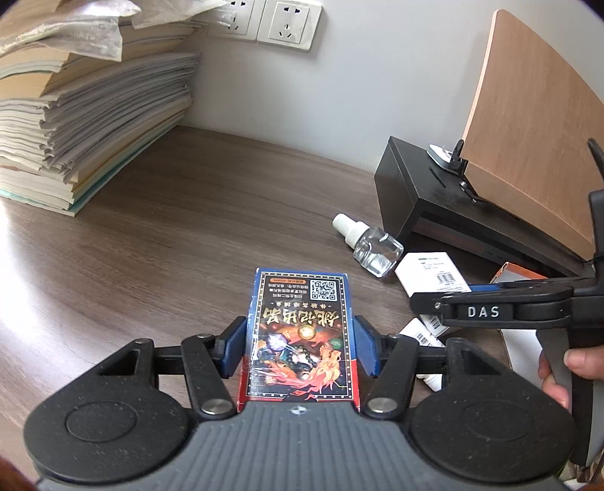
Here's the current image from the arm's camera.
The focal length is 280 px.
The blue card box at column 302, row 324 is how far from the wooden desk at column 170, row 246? 155mm.
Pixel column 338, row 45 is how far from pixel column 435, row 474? 461mm.
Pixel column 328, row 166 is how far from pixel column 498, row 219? 263mm.
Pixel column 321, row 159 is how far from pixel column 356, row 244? 220mm.
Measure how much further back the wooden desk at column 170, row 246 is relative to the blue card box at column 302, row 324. 90mm.
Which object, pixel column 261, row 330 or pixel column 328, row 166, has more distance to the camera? Pixel column 328, row 166.
